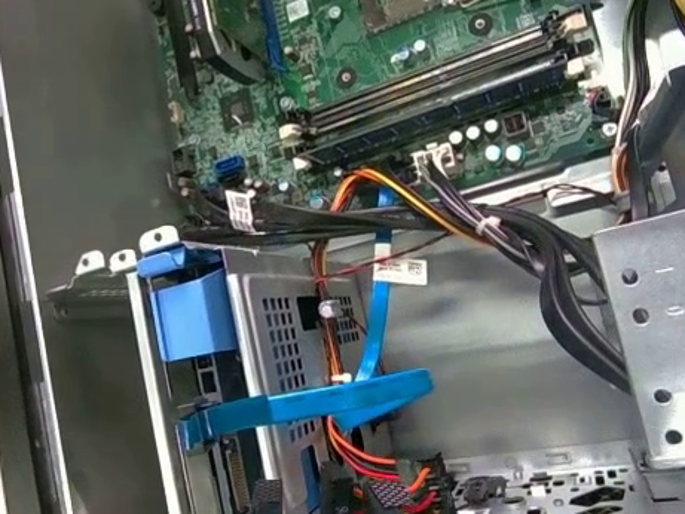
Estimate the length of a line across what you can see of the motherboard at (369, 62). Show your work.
True size ≈ 26.0 cm
Endpoints: (164, 62), (598, 62)
Size in the image = 598 - 164 = 434 px
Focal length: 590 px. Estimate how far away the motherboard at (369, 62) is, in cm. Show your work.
Depth = focal length * true size / size in the image = 590 * 26.0 / 434 = 35.3 cm
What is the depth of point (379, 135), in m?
0.30
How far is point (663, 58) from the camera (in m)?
0.27
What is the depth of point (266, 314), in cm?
23.4
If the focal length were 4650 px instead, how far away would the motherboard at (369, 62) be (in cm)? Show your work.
Depth = focal length * true size / size in the image = 4650 * 26.0 / 434 = 278.6 cm
